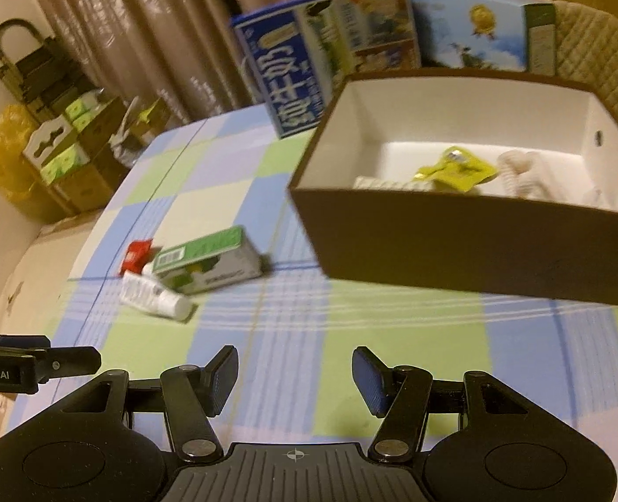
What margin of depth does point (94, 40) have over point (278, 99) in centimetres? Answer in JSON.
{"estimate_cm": 80.4}
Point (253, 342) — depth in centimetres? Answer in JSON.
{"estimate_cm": 31.6}
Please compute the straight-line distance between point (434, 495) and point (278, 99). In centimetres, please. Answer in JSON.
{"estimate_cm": 54.7}
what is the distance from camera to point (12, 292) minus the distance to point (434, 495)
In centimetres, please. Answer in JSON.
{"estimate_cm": 107.1}
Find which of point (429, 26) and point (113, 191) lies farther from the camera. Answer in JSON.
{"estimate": "point (113, 191)"}
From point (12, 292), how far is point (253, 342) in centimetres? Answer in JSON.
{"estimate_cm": 160.2}
